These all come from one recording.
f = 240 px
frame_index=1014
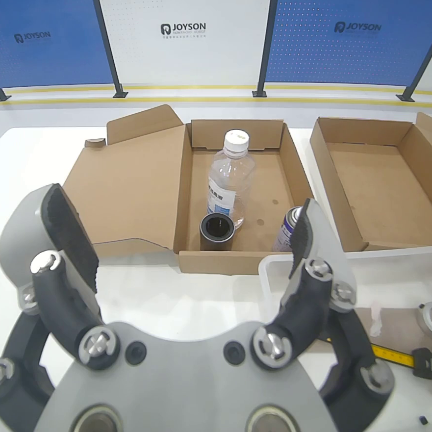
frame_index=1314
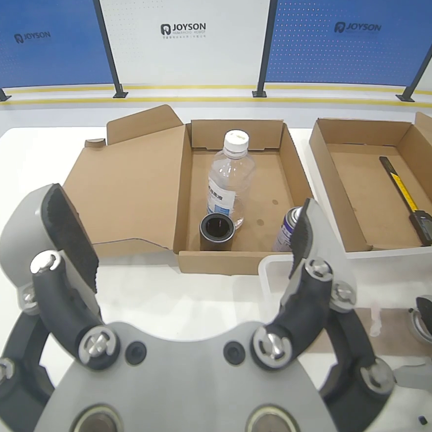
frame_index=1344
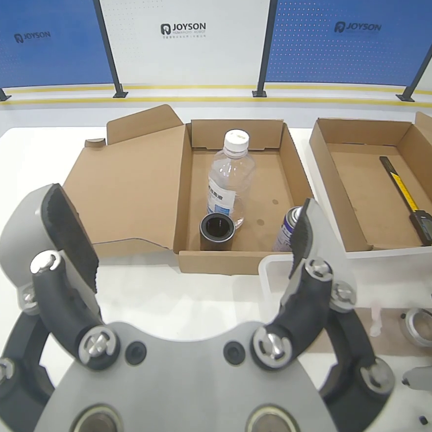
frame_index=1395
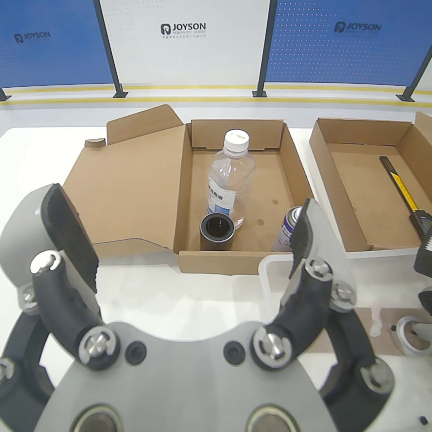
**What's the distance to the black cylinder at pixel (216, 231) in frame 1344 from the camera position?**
35.1 cm

